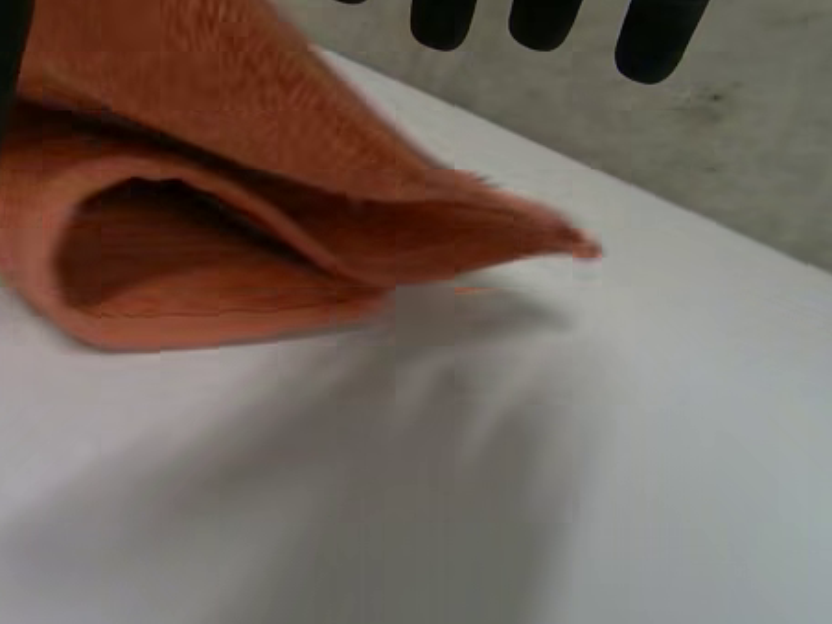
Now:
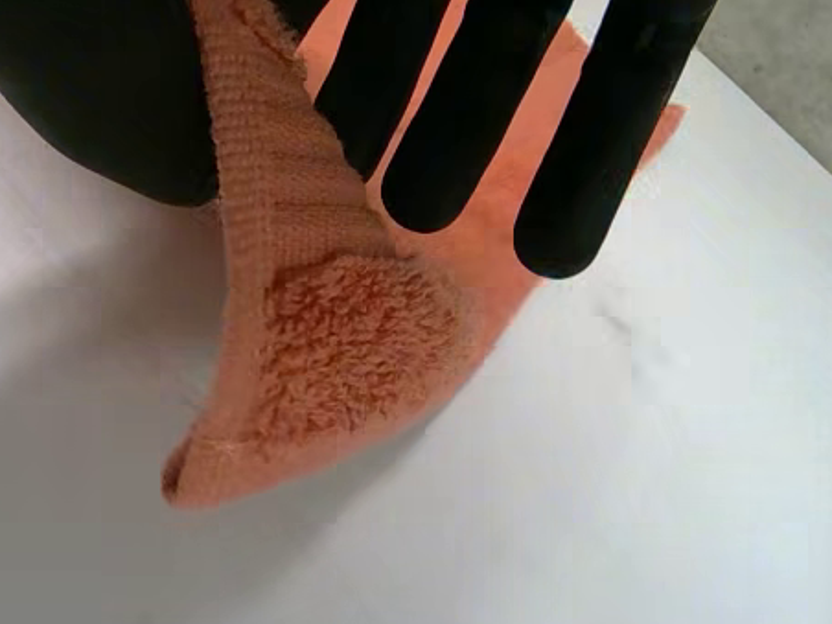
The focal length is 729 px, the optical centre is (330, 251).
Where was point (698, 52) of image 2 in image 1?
out of view
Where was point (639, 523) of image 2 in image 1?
out of view
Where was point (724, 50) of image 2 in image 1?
out of view
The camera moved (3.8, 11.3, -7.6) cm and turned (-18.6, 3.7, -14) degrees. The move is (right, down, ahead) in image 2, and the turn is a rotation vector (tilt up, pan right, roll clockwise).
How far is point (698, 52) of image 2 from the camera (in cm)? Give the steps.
Same point in image 1: out of view, so can't triangulate
Depth: about 56.4 cm
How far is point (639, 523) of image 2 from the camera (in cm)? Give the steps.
Same point in image 1: out of view, so can't triangulate
Depth: about 21.4 cm
